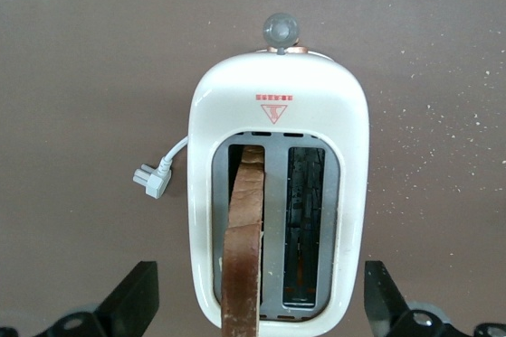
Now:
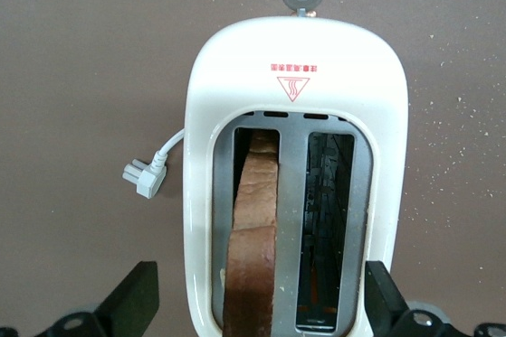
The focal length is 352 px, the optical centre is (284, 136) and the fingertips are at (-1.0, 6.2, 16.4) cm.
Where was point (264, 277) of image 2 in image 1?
[250, 262]
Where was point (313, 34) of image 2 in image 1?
[290, 69]
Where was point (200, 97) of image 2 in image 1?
[201, 120]
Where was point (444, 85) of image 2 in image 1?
[415, 94]
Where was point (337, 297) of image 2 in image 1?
[315, 279]
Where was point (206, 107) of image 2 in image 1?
[206, 129]
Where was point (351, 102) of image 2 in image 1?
[321, 123]
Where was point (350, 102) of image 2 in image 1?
[320, 123]
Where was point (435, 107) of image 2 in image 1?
[408, 114]
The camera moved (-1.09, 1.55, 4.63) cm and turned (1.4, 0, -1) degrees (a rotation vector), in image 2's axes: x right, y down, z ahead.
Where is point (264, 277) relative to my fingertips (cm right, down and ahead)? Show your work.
Same point in image 1: (250, 262)
Lens distortion: small
With the camera's turn undone = (250, 262) rotated by (-1.4, 0, 1) degrees = (247, 271)
Shift in x = 247 − 264 = -17 px
Pixels from centre = 247 − 284 = -37 px
Depth = (focal length × move right − pixels from centre × move ahead) ÷ shift = (352 × (-1.09) − (-37) × 4.63) ÷ (-17) = (-383.68 − (-171.31)) ÷ (-17) = -212.37 ÷ (-17) = 12.5 cm
Right of the camera = (x − centre x) × depth ÷ focal length = (264 − 284) × 12.5 ÷ 352 = -0.7 cm
Down from the camera = (y − centre y) × depth ÷ focal length = (277 − 136) × 12.5 ÷ 352 = 5.0 cm
Offset = (right, down, depth) − fingertips = (-0.7, 5.0, 12.5) − (-1.0, 6.2, 16.4) = (0.3, -1.2, -3.9) cm
Would the fingertips close on that exact spot? maybe
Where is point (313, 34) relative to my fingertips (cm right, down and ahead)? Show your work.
Same point in image 1: (290, 69)
Lens distortion: small
With the camera's turn undone = (290, 69) rotated by (-1.4, 0, 1) degrees = (291, 78)
Shift in y = 78 − 34 = 44 px
Pixels from centre = 78 − 136 = -58 px
Depth = (focal length × move down − pixels from centre × move ahead) ÷ shift = (352 × 1.55 − (-58) × 4.63) ÷ 44 = (545.6 − (-268.54)) ÷ 44 = 814.14 ÷ 44 = 18.5 cm
Right of the camera = (x − centre x) × depth ÷ focal length = (313 − 284) × 18.5 ÷ 352 = 1.5 cm
Down from the camera = (y − centre y) × depth ÷ focal length = (34 − 136) × 18.5 ÷ 352 = -5.4 cm
Offset = (right, down, depth) − fingertips = (1.5, -5.4, 18.5) − (-1.0, 6.2, 16.4) = (2.5, -11.6, 2.1) cm
Would the fingertips close on that exact spot? no
